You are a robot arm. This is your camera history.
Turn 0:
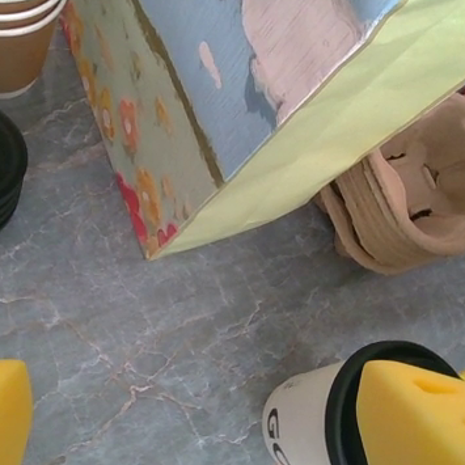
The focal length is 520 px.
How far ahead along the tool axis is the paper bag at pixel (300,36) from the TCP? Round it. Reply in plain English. 4 inches more.
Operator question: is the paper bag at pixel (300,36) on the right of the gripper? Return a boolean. true
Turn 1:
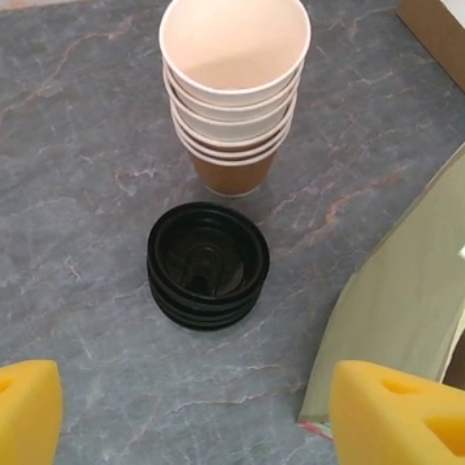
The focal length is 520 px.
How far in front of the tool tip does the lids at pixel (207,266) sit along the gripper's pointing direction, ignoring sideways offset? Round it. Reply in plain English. The lids at pixel (207,266) are 10 inches ahead.
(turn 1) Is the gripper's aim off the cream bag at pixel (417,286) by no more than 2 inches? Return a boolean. false
